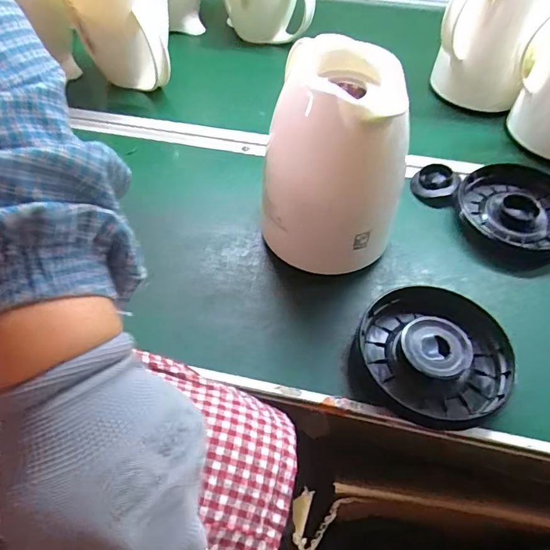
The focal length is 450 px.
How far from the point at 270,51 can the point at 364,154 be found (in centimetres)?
47.1

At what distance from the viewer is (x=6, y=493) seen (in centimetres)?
17.3

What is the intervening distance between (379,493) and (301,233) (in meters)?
0.256

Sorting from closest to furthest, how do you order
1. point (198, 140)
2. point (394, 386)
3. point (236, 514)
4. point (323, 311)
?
point (236, 514), point (394, 386), point (323, 311), point (198, 140)

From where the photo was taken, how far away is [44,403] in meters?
0.184

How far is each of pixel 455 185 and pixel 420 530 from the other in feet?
1.301

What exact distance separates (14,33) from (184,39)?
64.1 cm

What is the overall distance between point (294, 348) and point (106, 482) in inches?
11.34

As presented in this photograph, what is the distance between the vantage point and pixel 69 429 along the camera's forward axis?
0.601ft

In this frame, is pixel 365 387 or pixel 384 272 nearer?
pixel 365 387

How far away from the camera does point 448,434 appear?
0.398m

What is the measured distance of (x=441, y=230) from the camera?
54.1 centimetres

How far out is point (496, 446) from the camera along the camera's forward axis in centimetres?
39.7

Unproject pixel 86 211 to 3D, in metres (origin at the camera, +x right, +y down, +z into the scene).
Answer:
(-0.086, -0.029, 0.207)

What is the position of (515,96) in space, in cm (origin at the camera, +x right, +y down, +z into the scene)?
(33.4, -24.7, 62.6)

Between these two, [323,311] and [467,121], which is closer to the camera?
[323,311]

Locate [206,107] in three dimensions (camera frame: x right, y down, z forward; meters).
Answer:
(-0.124, -0.300, 0.809)

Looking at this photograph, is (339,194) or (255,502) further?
(339,194)

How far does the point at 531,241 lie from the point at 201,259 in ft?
1.246

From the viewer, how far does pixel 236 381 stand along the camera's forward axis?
1.386 feet

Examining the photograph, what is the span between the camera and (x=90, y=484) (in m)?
0.176

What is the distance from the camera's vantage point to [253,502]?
1.036 feet

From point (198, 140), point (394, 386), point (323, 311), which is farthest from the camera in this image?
point (198, 140)
